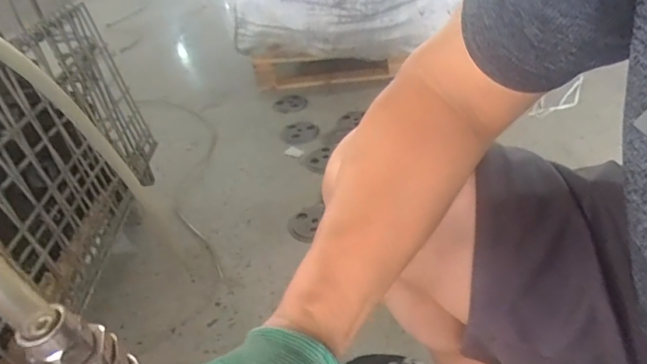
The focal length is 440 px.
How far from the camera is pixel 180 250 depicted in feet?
3.45

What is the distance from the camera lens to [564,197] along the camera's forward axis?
385mm

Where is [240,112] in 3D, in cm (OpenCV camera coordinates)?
(-30.2, -25.4, 162.3)

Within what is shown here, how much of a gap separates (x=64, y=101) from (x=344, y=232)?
0.597ft

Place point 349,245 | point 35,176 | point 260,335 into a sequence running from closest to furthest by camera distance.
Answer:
point 260,335 < point 349,245 < point 35,176

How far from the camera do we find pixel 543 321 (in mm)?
381

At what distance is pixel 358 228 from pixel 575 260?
20.9 cm

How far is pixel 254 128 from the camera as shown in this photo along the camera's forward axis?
1484 mm

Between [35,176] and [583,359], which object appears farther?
[35,176]

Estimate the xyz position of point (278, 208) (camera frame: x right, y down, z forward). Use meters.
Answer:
(-0.116, 0.067, 1.150)

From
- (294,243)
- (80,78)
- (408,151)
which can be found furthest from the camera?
(294,243)

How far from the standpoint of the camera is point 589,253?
37.2cm

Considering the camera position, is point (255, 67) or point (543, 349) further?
point (255, 67)

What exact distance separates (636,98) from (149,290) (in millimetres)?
939

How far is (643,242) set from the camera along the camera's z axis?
228mm

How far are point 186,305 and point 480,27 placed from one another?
81.1 cm

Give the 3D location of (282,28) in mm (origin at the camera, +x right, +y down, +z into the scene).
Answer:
(-135, -508, 1472)

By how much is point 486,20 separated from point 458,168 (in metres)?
0.10

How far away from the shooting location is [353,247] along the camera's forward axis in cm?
28.2

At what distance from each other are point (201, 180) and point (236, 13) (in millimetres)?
635

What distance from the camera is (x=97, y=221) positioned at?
0.86m

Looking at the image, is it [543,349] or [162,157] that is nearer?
[543,349]

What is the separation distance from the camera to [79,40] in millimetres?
874
